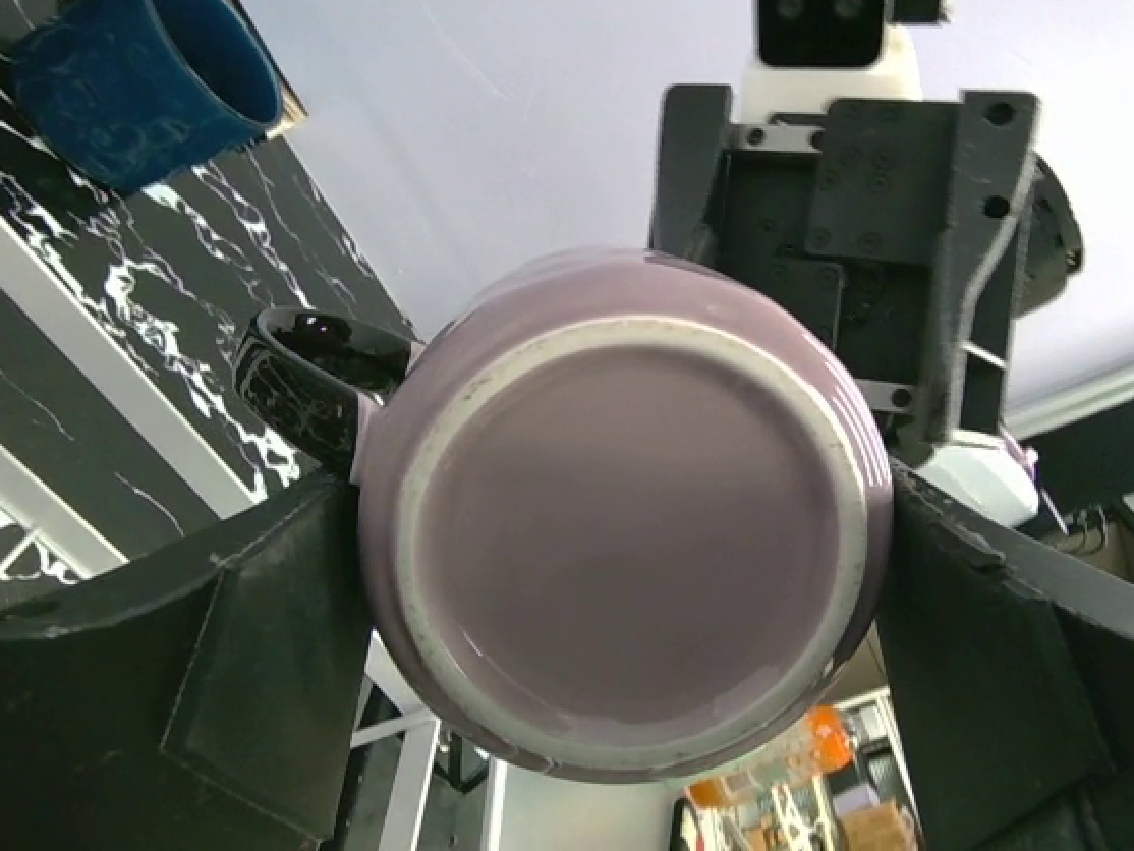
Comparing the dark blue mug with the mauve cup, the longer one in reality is the dark blue mug.
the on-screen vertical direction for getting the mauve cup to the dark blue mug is up
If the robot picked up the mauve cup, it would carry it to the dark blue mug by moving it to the left in the frame.
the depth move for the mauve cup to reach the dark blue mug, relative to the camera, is farther
